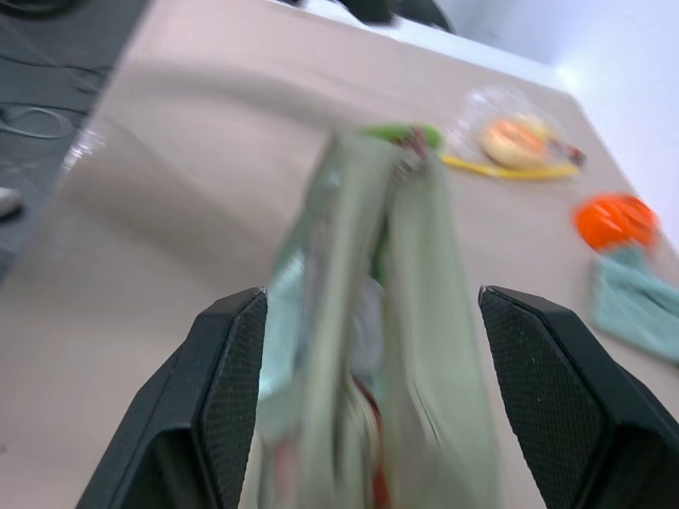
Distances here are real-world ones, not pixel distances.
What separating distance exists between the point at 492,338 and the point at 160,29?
2.007 ft

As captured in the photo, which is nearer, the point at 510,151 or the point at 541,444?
the point at 541,444

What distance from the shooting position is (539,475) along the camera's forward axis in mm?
74

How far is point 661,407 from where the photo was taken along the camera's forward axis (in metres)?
0.061

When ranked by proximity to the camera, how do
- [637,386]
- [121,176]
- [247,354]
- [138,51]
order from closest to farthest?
[637,386]
[247,354]
[121,176]
[138,51]

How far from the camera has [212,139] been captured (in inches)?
17.21

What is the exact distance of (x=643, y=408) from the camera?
0.197 feet

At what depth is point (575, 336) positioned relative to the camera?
0.237 ft

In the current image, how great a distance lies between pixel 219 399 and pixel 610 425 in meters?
0.059

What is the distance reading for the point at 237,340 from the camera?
0.077 metres

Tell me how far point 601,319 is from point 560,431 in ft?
1.460

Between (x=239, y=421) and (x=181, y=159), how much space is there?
38.0 centimetres

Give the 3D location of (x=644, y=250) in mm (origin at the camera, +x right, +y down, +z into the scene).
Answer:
(382, -6, 507)

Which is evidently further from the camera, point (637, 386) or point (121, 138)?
point (121, 138)

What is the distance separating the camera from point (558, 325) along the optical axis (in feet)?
0.248

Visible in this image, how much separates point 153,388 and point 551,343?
0.221ft

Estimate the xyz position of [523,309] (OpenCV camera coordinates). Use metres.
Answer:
(0.038, 0.011, 0.084)

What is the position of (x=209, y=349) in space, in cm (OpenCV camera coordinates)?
(-2.1, 1.6, 7.1)

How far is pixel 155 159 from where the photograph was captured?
40.1 cm

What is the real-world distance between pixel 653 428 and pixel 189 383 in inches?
2.67

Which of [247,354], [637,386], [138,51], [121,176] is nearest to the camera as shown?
[637,386]

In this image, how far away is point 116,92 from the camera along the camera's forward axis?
1.463 feet

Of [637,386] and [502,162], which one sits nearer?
[637,386]
